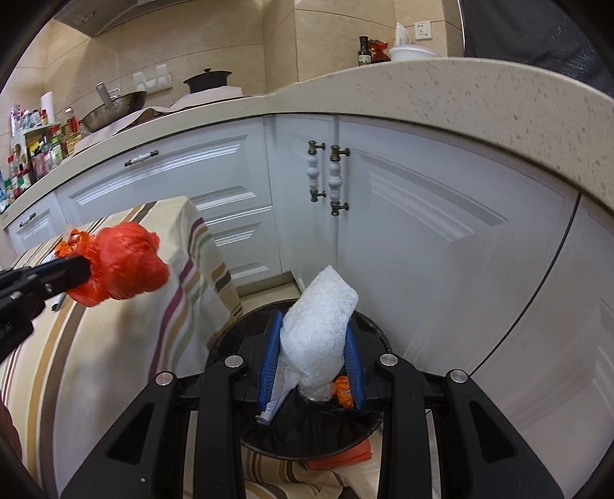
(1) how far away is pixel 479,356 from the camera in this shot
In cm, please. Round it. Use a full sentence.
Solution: The distance between the lens and pixel 479,356 is 18 centimeters.
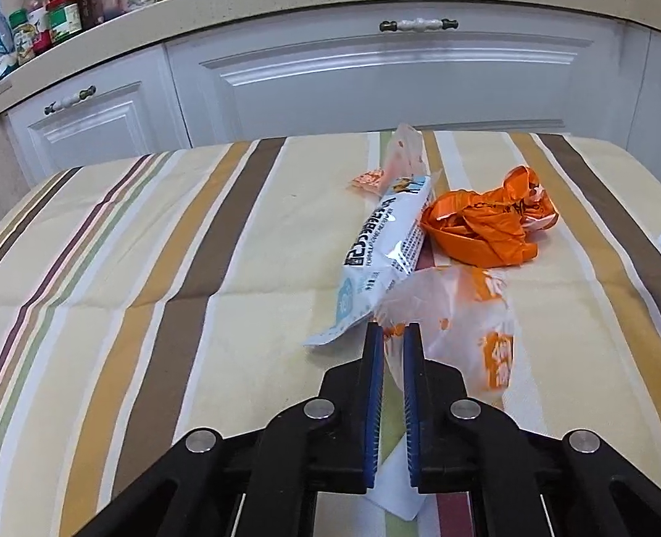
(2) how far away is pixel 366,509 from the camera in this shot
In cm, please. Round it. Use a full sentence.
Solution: The distance between the lens and pixel 366,509 is 12 centimeters.
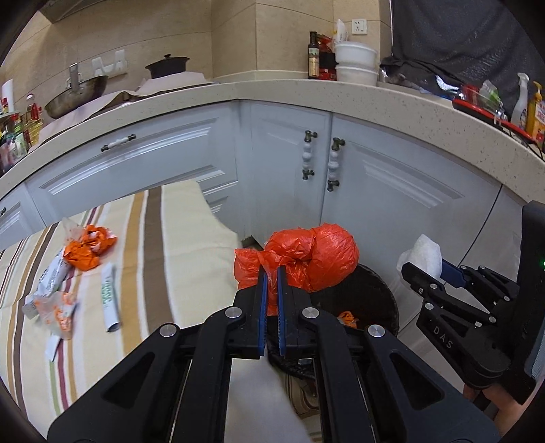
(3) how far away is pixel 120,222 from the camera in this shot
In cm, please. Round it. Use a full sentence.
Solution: The distance between the lens and pixel 120,222 is 28 centimeters.
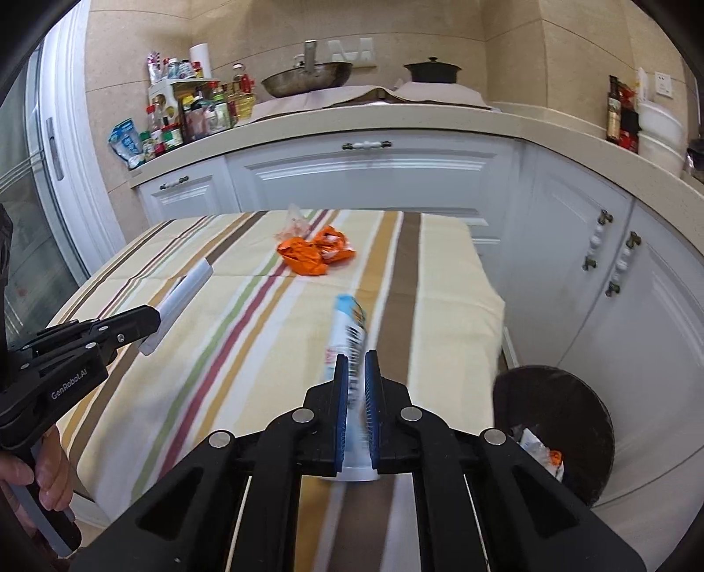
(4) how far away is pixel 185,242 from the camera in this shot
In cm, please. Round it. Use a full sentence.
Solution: The distance between the lens and pixel 185,242 is 44 centimeters.
